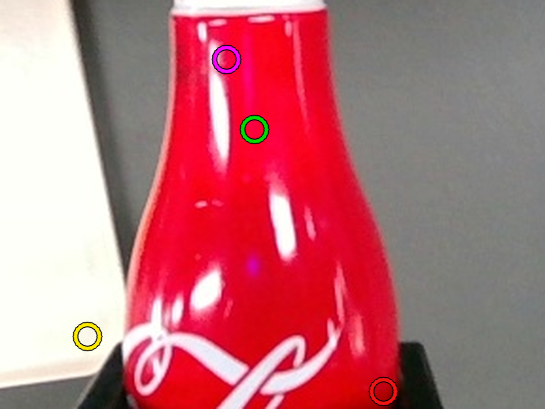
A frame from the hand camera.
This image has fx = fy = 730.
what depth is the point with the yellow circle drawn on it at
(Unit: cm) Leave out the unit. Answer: 44.5
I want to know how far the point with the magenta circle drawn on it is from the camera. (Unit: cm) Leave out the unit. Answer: 11.2
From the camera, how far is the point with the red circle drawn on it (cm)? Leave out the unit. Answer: 12.5
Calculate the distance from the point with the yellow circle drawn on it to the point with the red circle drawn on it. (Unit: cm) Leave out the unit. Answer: 34.8
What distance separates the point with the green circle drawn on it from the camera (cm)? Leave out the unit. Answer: 11.3
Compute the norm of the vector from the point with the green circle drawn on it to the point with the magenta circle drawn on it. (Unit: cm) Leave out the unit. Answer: 1.2
